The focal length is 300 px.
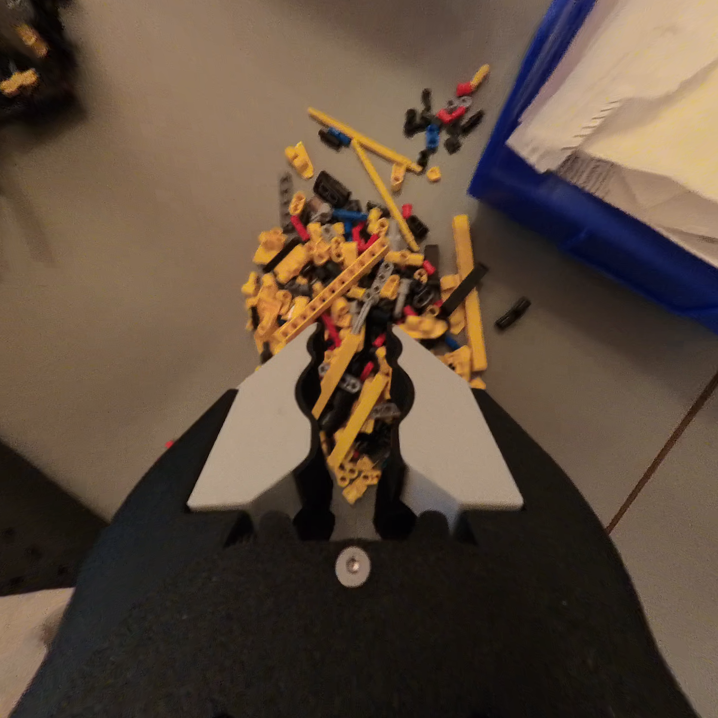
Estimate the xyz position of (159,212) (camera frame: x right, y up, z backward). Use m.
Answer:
(-0.141, 0.103, -0.212)

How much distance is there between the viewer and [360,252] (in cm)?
19.4

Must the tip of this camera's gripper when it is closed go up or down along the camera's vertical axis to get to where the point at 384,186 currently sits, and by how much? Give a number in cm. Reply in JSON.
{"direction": "up", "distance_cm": 10.0}

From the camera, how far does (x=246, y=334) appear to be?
209mm

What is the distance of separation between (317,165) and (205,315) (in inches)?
5.12

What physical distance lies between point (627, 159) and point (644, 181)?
1.5 cm

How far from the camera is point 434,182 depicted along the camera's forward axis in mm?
204

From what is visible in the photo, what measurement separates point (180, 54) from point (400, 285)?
22.9 cm

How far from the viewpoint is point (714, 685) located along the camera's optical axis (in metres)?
0.19

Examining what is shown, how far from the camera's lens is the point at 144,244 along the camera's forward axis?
213 millimetres

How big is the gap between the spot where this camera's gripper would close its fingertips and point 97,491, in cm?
22.1

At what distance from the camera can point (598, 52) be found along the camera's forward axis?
5.73 inches

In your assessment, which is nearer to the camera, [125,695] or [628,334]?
[125,695]

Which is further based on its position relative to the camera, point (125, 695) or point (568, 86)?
point (568, 86)

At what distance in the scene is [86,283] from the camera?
21.4 centimetres

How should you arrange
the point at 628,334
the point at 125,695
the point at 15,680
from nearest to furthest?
the point at 125,695
the point at 15,680
the point at 628,334

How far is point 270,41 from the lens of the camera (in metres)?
0.21

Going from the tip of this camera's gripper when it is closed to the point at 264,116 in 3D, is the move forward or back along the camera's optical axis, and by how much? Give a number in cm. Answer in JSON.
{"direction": "forward", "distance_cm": 5.8}

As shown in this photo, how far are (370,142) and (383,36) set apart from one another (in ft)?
0.25

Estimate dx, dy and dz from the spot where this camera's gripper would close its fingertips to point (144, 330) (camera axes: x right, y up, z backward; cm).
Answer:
(-15.0, 0.5, -6.0)

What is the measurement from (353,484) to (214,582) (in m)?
0.16

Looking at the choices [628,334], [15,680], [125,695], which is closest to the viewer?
[125,695]

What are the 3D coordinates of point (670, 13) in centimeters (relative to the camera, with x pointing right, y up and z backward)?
(15.0, 16.7, -14.5)

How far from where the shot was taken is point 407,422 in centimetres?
8.2

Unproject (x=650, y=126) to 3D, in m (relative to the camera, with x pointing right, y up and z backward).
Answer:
(0.140, 0.112, -0.145)

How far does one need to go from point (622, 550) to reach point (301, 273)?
27.6 cm

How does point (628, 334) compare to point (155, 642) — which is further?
point (628, 334)
